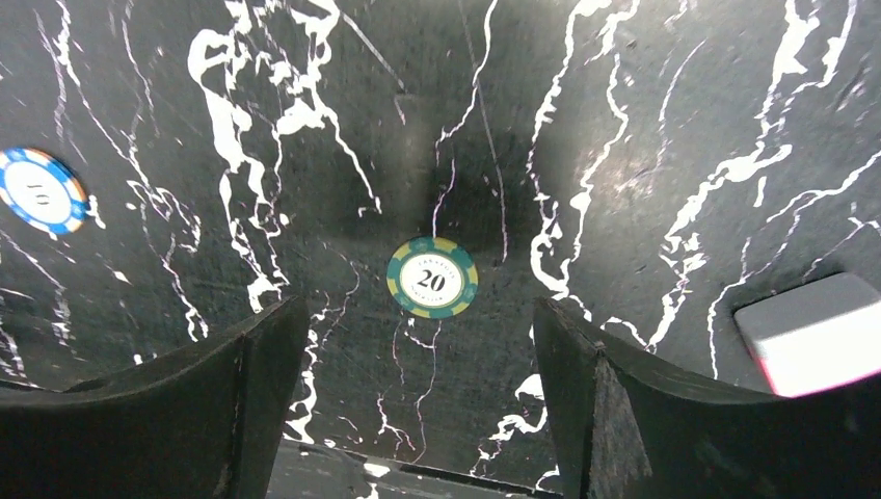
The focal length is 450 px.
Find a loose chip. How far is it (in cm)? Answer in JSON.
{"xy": [433, 277], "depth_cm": 19.5}
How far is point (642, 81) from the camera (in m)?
0.150
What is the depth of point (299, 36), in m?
0.157
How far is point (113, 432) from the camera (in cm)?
6.1
